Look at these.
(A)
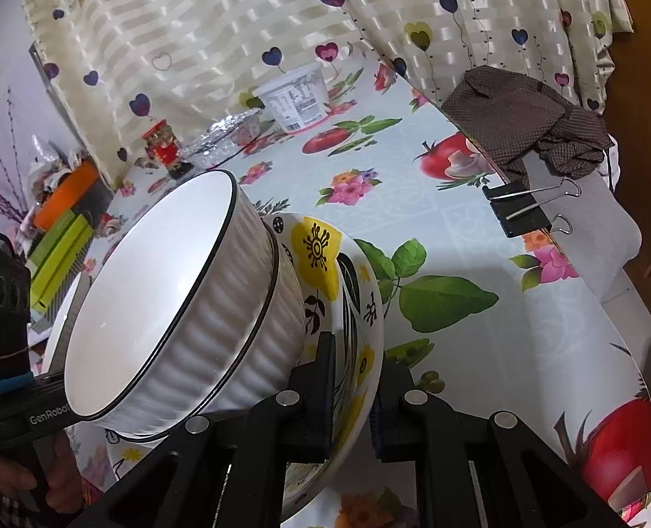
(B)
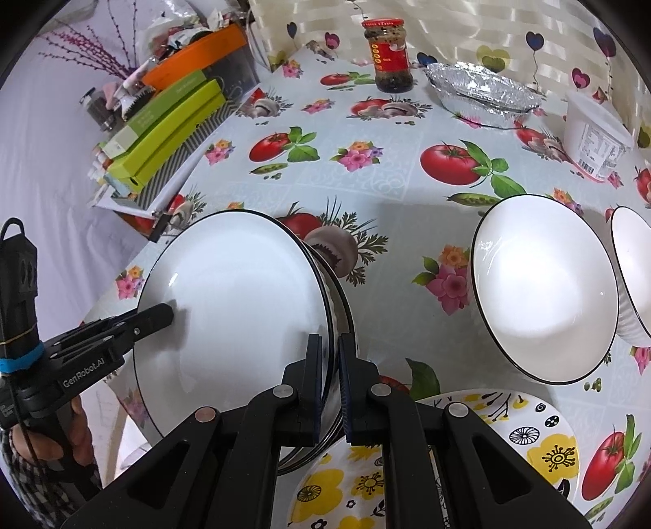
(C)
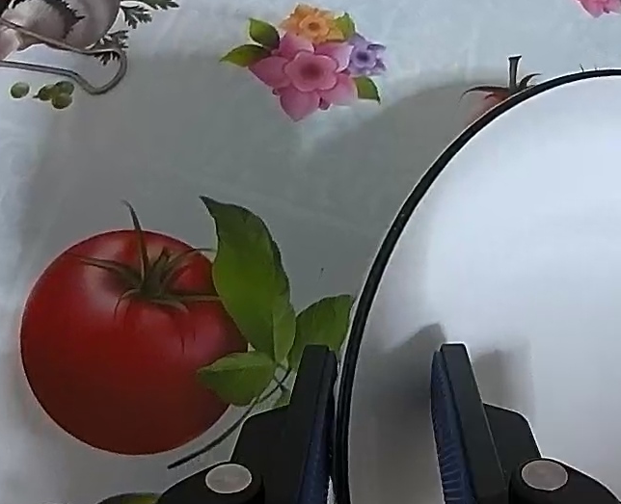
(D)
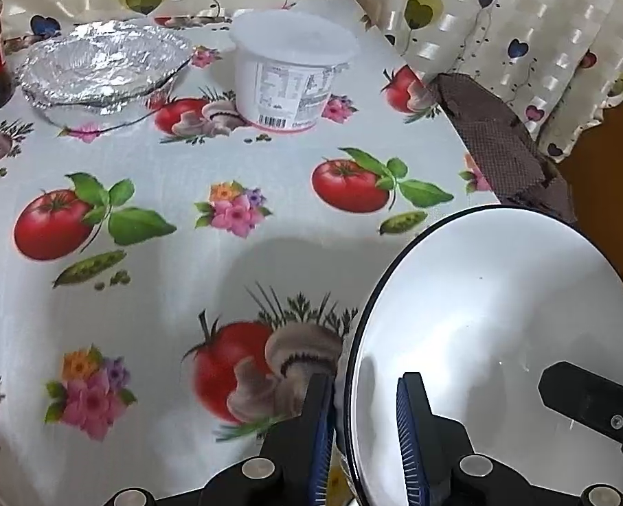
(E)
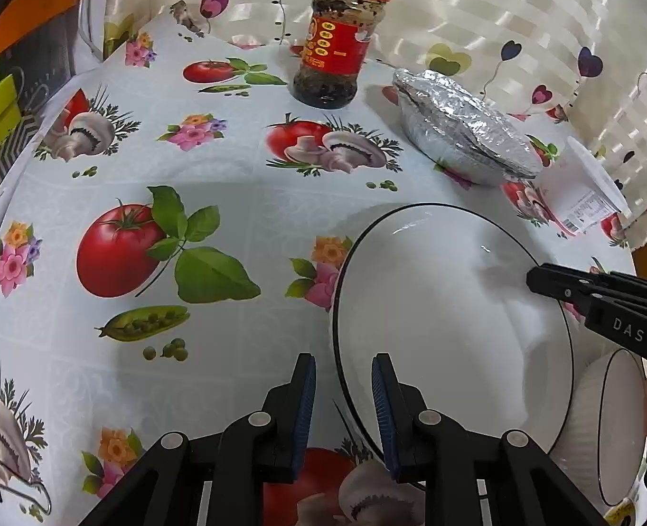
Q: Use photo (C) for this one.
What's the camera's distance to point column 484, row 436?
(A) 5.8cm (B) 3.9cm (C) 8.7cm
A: (C)
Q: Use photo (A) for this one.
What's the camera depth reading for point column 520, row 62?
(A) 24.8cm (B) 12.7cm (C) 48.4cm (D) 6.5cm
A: (C)
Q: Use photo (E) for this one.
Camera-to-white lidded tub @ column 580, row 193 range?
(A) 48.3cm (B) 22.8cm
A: (B)
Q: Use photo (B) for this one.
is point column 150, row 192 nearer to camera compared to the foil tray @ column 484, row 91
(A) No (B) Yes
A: (A)
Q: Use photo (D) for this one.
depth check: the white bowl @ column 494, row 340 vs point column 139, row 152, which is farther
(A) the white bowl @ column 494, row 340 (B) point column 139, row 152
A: (B)
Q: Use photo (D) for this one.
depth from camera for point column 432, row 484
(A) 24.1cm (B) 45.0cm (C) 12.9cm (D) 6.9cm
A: (D)
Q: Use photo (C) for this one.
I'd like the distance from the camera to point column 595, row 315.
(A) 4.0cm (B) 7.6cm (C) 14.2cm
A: (C)
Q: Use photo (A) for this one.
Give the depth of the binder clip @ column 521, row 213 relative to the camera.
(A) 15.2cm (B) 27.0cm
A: (A)
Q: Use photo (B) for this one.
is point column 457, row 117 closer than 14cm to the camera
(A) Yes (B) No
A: (B)
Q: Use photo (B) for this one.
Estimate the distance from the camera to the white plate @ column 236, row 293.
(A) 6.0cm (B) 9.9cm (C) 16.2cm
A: (C)
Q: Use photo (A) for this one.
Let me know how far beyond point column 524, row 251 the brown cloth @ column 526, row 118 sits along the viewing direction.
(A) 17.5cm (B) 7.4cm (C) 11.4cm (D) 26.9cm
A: (D)
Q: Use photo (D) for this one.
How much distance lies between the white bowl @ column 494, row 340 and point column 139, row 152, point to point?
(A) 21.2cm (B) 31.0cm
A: (B)
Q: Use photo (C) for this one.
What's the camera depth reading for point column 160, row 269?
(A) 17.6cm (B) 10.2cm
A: (A)
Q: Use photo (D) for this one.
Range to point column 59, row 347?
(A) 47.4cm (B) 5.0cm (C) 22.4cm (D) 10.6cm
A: (C)
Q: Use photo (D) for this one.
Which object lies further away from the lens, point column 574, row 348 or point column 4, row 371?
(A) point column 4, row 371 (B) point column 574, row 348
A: (A)
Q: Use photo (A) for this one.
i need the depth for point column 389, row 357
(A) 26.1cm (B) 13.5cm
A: (B)
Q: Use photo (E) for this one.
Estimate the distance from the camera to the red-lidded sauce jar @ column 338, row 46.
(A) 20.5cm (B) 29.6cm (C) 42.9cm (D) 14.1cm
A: (A)
